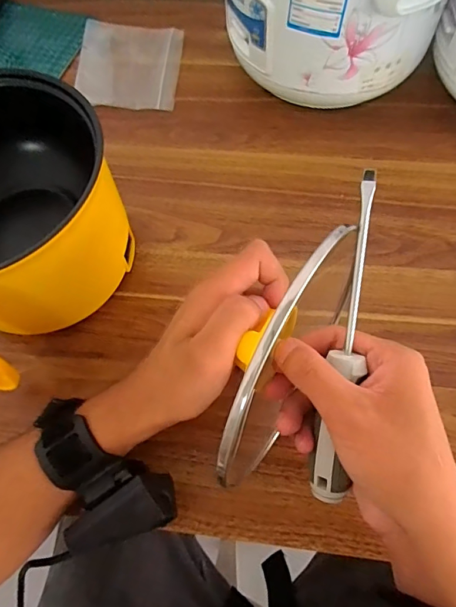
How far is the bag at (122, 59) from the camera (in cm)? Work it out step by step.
Edges: (78, 61), (179, 72)
Real span ≈ 11.6 cm
Span in pixels = √((179 - 78)² + (72 - 61)²) = 102 px
Focal length ≈ 430 px
Distance from the camera = focal length · real span / span in pixels = 430 · 11.6 / 102 = 48.9 cm
